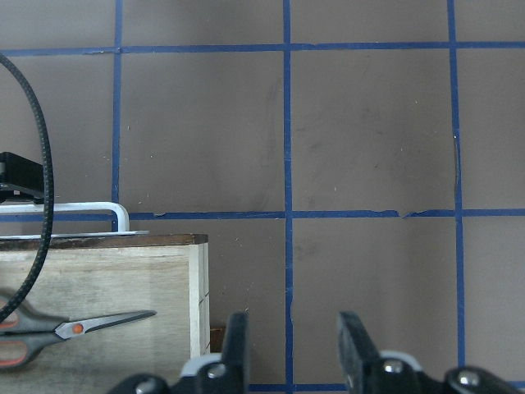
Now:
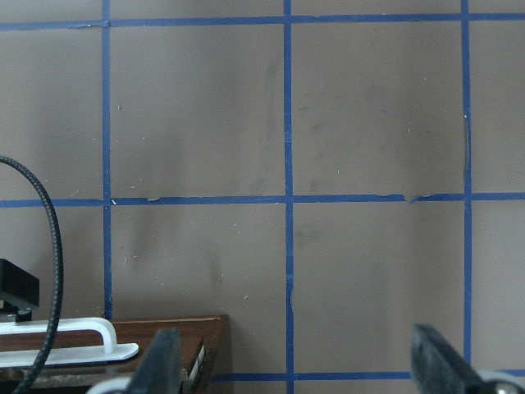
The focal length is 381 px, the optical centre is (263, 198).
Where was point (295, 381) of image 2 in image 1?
[294, 391]
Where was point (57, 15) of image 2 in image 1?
[72, 42]
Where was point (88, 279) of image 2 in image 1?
hidden
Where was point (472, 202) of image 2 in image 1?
[463, 218]
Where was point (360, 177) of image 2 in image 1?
[356, 194]
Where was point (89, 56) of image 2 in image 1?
[101, 80]
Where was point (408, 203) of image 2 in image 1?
[401, 218]
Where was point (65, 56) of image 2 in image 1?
[79, 79]
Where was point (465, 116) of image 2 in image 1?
[454, 137]
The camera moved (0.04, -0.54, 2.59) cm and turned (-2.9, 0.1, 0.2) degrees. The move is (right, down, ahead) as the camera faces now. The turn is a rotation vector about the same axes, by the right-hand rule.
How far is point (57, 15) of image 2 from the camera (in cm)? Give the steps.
In image 1: (72, 42)
Lens distortion: small
Without the rotation = (72, 42) rotated by (2.9, -0.1, -0.2) degrees = (66, 20)
Parallax in x = 66 - 57 = 9 px, too small to triangulate
Depth ≈ 50.7 cm
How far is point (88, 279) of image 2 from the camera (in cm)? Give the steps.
In image 1: hidden, so can't triangulate
Depth ≈ 51.3 cm
